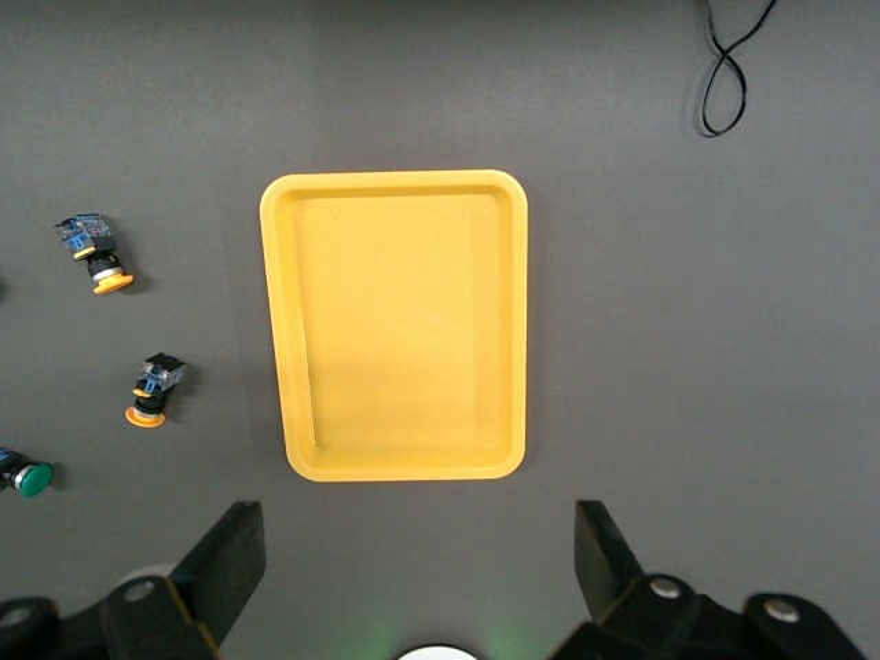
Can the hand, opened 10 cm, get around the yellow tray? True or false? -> false
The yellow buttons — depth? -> 54.3 cm
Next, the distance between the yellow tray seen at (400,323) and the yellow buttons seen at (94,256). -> 32.3 cm
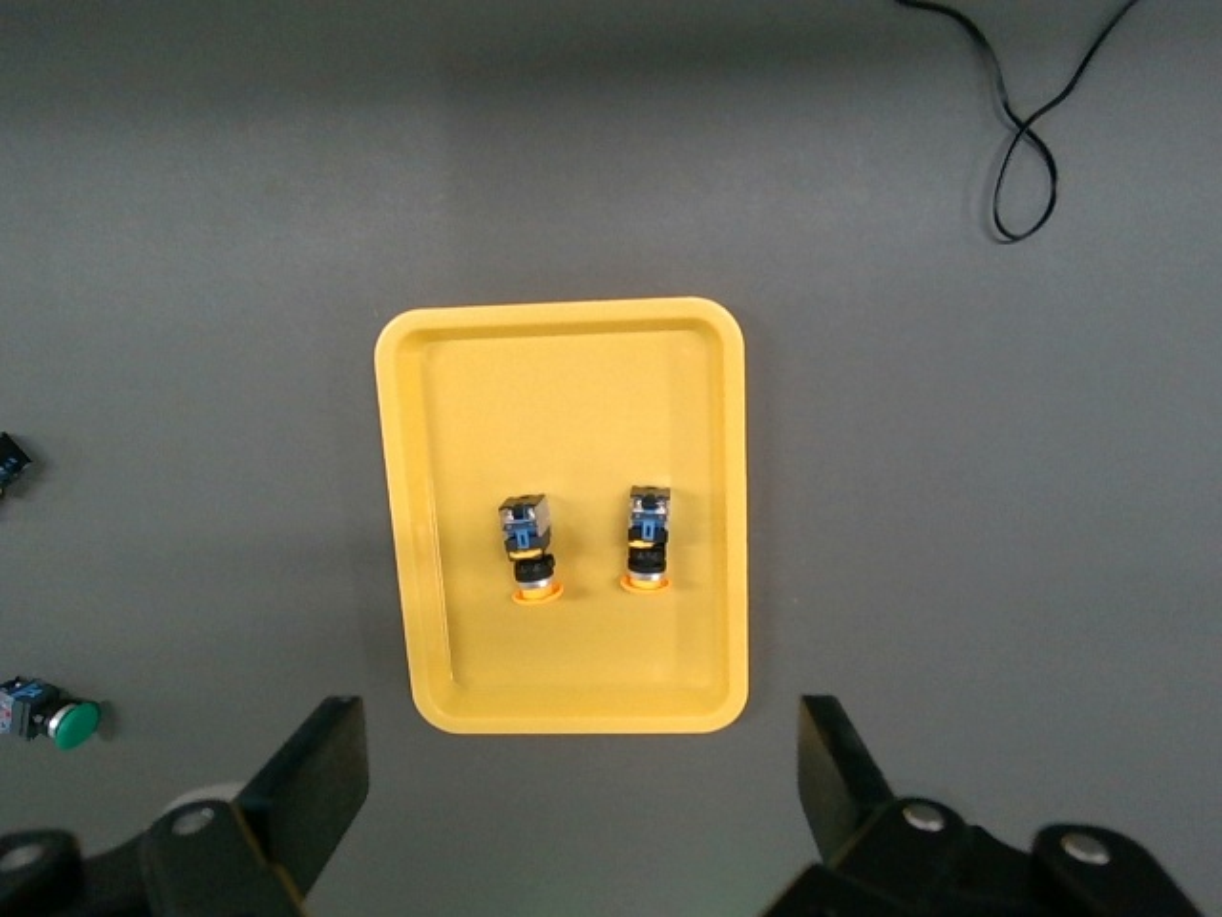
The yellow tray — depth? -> 55.6 cm
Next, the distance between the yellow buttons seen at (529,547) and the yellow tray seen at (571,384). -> 12.5 cm
